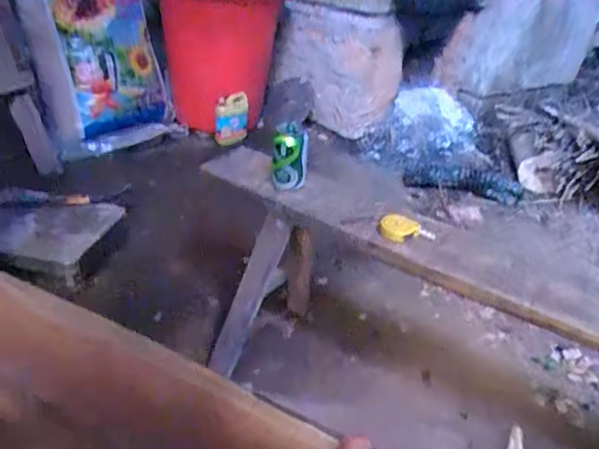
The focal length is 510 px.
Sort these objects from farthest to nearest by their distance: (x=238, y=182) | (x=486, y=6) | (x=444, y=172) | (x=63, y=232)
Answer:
(x=486, y=6), (x=444, y=172), (x=63, y=232), (x=238, y=182)

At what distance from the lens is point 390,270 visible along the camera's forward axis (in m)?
1.386

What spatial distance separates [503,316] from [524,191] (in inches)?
32.48

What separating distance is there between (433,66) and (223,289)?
6.263 feet

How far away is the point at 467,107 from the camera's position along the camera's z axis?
8.655ft

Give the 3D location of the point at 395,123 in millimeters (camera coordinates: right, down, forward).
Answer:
(437, -458, 2296)

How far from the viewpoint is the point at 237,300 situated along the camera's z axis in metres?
1.086

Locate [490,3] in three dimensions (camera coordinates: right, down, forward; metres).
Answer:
(0.931, -1.074, 2.460)

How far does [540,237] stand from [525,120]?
75.3 cm

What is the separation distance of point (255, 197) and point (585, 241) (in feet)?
4.867

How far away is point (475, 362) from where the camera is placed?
1.249 meters

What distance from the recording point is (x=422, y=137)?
227.6 cm

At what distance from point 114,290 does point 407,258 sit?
26.38 inches

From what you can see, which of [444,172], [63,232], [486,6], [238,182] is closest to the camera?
[238,182]

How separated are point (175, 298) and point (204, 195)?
269mm

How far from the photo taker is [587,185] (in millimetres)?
1847

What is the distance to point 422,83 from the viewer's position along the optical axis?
257.5cm

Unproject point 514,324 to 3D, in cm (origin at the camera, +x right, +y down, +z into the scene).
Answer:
(56.2, 26.1, 132.4)

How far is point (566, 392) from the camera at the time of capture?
3.923 ft

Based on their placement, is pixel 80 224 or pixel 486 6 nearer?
pixel 80 224

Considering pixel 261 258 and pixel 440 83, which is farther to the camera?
pixel 440 83

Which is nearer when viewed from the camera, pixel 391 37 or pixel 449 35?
pixel 391 37

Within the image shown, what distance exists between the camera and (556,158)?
1.977m
